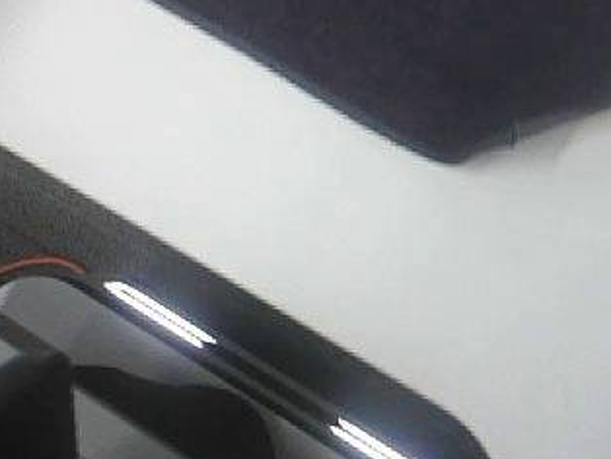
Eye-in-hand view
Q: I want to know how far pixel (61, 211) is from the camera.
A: around 126.7 centimetres
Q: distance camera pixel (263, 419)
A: around 86.1 centimetres
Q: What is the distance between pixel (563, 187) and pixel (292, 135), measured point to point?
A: around 11.6 centimetres
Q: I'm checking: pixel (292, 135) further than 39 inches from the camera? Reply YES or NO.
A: NO
